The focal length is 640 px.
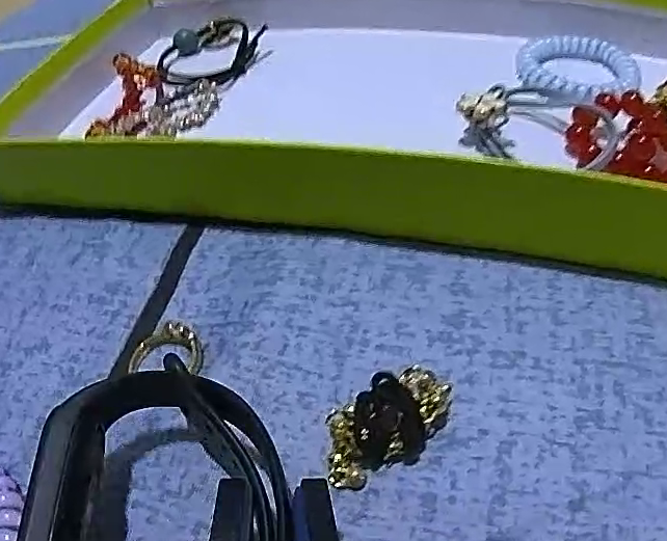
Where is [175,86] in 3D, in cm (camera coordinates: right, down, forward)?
(-6.9, -8.4, 27.5)

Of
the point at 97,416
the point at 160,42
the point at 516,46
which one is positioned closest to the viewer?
the point at 97,416

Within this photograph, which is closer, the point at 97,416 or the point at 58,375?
the point at 97,416

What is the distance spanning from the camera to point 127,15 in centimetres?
30.2

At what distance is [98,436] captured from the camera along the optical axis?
126 millimetres

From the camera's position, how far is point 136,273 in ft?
0.633

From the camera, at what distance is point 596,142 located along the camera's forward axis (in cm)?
20.1

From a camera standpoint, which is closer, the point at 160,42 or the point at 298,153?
the point at 298,153

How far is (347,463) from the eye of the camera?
0.454ft

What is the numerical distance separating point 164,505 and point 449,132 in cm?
15.8

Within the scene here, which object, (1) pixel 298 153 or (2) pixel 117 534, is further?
(1) pixel 298 153

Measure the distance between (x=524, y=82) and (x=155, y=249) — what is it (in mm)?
155

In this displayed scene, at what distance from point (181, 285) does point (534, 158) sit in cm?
12.3

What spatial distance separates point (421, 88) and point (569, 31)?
0.084 meters

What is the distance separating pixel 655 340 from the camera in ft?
0.500

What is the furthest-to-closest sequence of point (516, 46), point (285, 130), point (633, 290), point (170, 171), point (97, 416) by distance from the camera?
point (516, 46) > point (285, 130) > point (170, 171) > point (633, 290) > point (97, 416)

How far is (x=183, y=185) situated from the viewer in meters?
0.195

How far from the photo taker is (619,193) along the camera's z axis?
0.497 feet

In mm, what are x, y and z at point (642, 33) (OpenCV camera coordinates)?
(141, -109, 252)

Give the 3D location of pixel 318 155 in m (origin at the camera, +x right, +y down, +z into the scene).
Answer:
(-0.004, -0.031, 0.173)

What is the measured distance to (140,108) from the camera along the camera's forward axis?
0.264 meters

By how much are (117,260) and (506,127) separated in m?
0.143

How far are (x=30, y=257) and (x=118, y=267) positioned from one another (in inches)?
1.55
